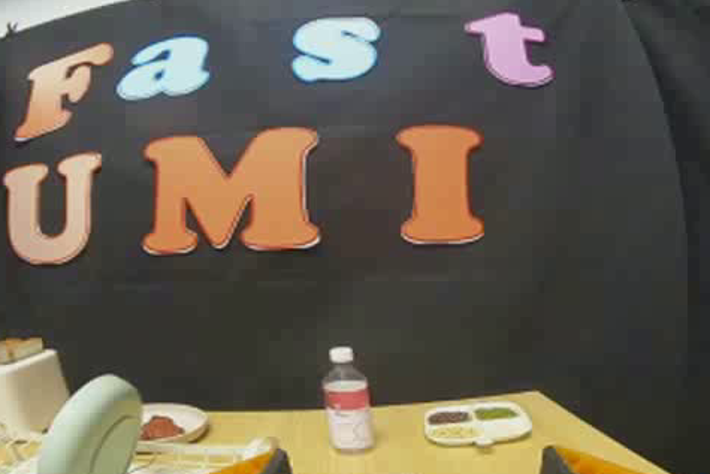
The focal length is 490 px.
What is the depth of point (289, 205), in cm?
84.4
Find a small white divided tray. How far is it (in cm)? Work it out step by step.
Pixel: (479, 431)
Edge pixels: (423, 422), (531, 422)
Size in the image = 531 − 423 = 108 px
Real size ≈ 16.9 cm
Distance = focal length × real size ÷ size in the image = 490 × 16.9 ÷ 108 = 76.7 cm
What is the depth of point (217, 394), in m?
0.829
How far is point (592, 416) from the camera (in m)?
0.903
